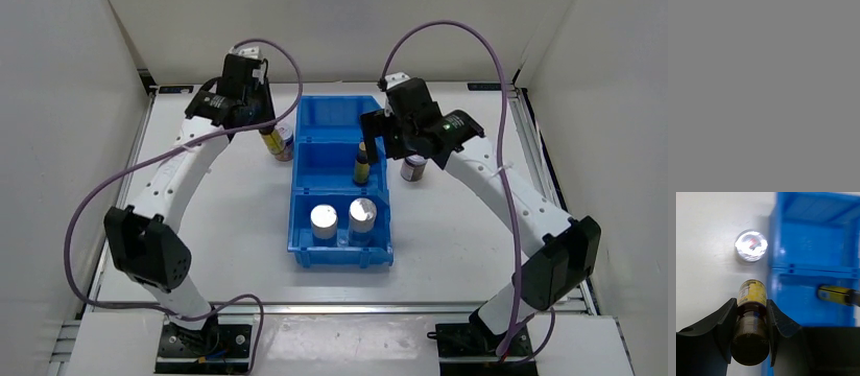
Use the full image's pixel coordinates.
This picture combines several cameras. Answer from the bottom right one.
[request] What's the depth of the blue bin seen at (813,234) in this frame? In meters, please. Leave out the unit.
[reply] 0.407
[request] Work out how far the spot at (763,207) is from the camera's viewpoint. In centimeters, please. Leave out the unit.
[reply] 37.5
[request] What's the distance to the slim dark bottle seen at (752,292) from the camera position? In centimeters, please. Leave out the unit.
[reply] 14.4
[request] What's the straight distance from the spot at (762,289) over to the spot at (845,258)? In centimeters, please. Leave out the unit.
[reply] 33.8
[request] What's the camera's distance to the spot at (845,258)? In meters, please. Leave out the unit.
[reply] 0.413
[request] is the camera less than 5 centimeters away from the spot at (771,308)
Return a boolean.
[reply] False
